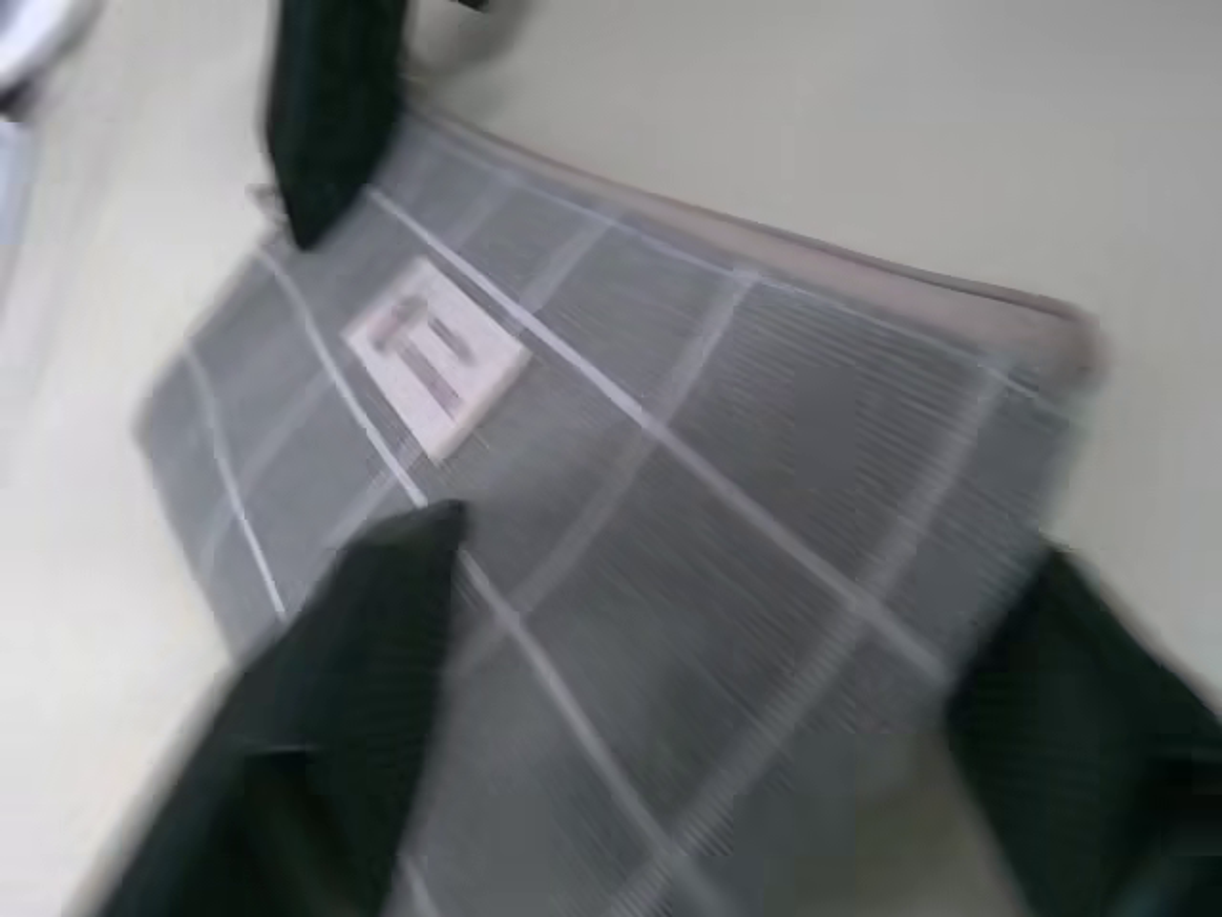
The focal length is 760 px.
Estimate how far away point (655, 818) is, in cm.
7.7
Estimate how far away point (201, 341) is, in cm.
20.4
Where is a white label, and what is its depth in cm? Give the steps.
Pixel: (440, 358)
Endpoints: (389, 400), (479, 309)
Size in the image = sqrt((479 - 389)^2 + (400 - 309)^2) = 128 px
True size ≈ 2.5 cm
Distance = focal length * true size / size in the image = 760 * 2.5 / 128 = 14.8 cm
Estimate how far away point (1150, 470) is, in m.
0.08
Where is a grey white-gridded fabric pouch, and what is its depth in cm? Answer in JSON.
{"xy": [753, 463], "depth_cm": 9.0}
